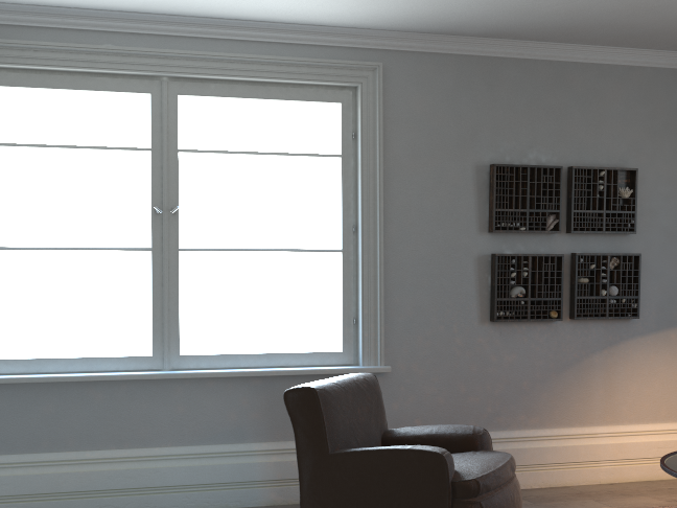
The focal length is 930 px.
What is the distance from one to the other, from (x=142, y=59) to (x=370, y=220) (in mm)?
1590

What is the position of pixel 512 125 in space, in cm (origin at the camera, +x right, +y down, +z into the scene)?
(107, -78, 584)

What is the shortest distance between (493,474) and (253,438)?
1694 mm

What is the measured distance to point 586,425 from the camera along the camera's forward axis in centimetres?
593

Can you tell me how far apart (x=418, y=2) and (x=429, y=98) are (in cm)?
79

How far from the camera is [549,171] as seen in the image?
588cm

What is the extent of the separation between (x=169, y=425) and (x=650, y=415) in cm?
311

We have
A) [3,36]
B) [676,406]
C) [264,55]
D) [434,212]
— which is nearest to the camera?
[3,36]

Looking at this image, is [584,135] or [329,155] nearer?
[329,155]

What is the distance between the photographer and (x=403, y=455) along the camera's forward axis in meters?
3.93

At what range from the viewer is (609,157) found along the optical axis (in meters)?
6.06

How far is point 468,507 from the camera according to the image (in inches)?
151

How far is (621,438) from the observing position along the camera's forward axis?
5.98m

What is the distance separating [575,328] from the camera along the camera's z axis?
593 centimetres

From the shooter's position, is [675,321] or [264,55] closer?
[264,55]

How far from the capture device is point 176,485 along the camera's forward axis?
503 cm

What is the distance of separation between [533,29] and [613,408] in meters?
2.41

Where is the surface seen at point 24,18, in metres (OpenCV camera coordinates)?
(-1.67, -1.26, 4.89)

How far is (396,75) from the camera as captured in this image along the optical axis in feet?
18.4

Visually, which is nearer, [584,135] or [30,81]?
[30,81]

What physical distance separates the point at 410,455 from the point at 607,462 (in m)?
2.49

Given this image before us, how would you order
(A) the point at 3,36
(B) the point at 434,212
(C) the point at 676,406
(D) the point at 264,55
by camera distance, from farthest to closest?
1. (C) the point at 676,406
2. (B) the point at 434,212
3. (D) the point at 264,55
4. (A) the point at 3,36

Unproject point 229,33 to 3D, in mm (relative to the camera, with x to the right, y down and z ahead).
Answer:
(-619, -1240, 5258)
